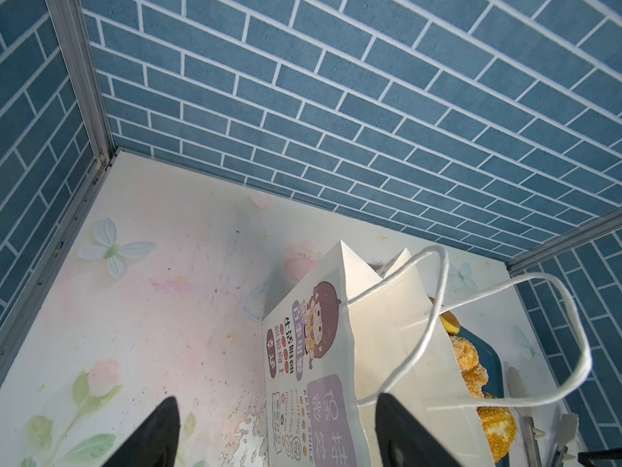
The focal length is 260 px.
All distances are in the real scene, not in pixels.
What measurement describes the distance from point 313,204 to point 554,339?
0.77 meters

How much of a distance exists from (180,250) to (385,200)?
0.51 metres

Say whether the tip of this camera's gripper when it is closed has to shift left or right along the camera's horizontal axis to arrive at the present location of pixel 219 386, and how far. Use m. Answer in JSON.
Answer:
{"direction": "left", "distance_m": 0.134}

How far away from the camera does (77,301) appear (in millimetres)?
362

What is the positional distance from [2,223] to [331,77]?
1.777ft

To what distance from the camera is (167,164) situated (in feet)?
1.87

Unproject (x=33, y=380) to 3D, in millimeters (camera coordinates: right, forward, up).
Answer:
(-375, 294, -184)

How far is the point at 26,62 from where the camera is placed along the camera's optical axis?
0.32 meters

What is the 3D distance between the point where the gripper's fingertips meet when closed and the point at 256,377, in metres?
0.38

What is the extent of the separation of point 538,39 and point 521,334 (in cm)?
66.1

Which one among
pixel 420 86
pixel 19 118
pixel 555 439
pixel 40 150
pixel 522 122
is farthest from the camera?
pixel 555 439

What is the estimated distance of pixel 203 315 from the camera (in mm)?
432

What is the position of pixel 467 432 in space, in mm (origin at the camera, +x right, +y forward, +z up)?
(131, 231, -158)

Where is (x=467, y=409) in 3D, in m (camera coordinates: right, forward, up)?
(0.133, 0.235, -0.142)

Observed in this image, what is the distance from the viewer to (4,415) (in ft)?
0.87

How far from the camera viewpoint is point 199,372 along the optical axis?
38.5 cm

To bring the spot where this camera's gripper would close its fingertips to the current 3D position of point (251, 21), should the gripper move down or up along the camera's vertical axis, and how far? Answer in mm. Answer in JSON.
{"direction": "up", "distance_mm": 351}

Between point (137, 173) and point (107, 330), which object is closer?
point (107, 330)

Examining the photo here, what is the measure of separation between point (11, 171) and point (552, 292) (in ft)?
4.15

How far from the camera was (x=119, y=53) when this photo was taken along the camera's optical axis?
420 millimetres

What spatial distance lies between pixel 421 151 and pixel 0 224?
73.6 centimetres

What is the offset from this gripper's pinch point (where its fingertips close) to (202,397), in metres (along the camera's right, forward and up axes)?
(-0.155, 0.280, -0.177)

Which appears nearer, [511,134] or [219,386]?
[219,386]

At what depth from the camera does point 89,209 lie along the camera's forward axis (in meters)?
0.45

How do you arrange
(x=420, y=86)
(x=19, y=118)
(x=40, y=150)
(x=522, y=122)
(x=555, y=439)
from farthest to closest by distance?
1. (x=555, y=439)
2. (x=522, y=122)
3. (x=420, y=86)
4. (x=40, y=150)
5. (x=19, y=118)

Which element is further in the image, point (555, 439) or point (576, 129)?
point (555, 439)

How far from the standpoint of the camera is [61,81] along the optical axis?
38.7 cm
